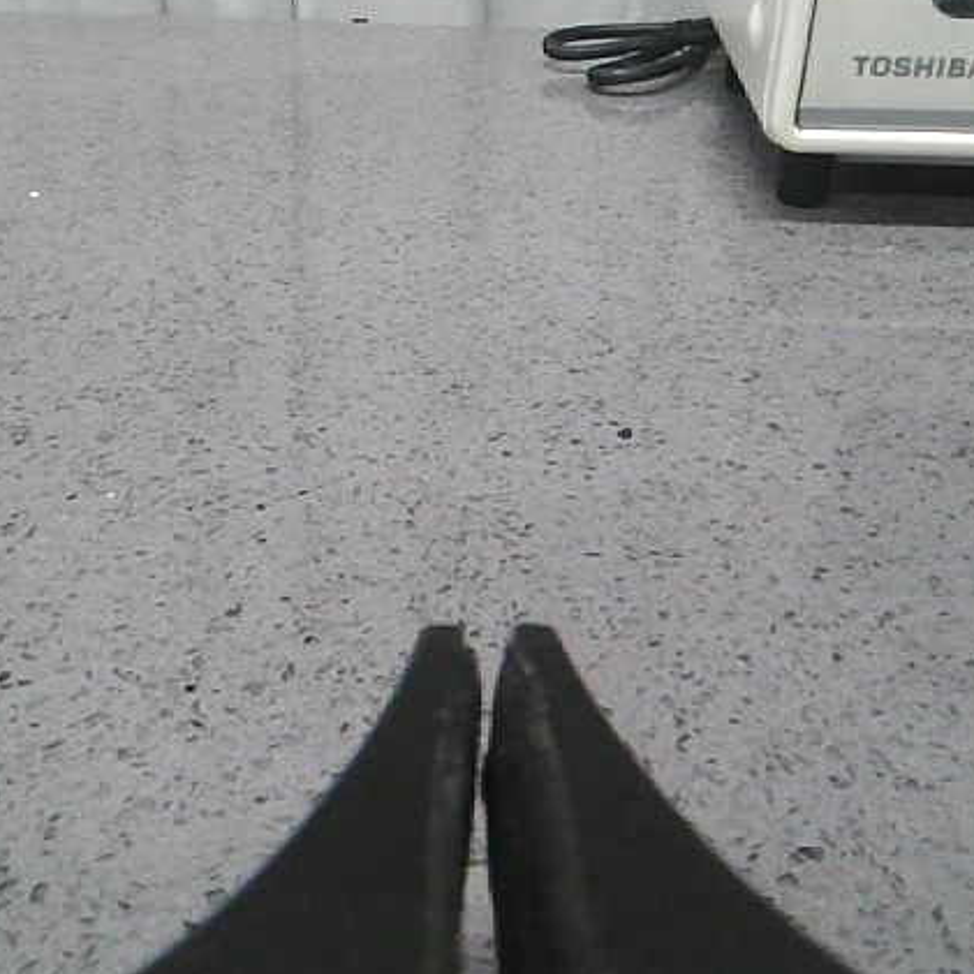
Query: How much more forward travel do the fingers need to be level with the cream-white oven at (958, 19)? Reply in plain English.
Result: The along-axis distance from the fingertips to the cream-white oven at (958, 19) works out to 27 centimeters.
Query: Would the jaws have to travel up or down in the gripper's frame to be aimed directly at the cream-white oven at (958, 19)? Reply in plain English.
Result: In the gripper's own frame, pointing straight at the cream-white oven at (958, 19) requires the gripper to move up.
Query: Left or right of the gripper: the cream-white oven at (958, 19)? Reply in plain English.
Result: Relative to the gripper, the cream-white oven at (958, 19) is on the right.
